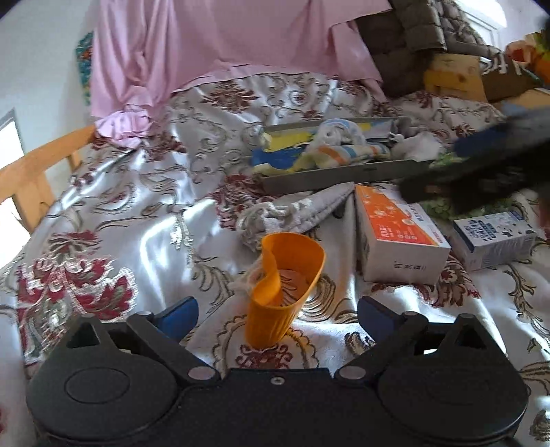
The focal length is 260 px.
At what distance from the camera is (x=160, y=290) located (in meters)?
0.188

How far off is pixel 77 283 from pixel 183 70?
0.992 m

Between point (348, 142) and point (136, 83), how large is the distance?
93.8 centimetres

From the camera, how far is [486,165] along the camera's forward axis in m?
0.100

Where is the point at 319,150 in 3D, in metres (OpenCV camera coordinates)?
(0.066, -0.138, 0.390)

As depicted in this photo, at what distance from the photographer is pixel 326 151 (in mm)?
385

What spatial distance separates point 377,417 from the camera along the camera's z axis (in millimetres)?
43

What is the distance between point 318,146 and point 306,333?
1.028 ft

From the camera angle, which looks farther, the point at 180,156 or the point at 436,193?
the point at 180,156

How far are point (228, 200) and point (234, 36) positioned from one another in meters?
0.898

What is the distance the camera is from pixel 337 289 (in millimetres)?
207

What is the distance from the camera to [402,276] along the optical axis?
0.216m

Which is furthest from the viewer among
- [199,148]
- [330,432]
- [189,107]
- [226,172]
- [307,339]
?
[189,107]

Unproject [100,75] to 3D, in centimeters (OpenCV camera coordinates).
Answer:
(-76.3, -69.3, 73.3)

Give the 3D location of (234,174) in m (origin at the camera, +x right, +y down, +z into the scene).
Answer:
(-0.083, -0.117, 0.467)

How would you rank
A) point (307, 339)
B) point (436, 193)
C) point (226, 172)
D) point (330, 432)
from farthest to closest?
1. point (226, 172)
2. point (307, 339)
3. point (436, 193)
4. point (330, 432)

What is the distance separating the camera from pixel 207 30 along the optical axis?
76.0 cm

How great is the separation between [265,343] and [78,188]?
382 mm

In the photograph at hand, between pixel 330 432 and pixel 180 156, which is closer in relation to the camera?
pixel 330 432

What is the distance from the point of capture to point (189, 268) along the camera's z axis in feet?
0.799

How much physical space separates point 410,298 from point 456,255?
0.110m

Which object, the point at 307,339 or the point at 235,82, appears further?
the point at 235,82

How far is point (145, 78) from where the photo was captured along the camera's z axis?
2.567 feet
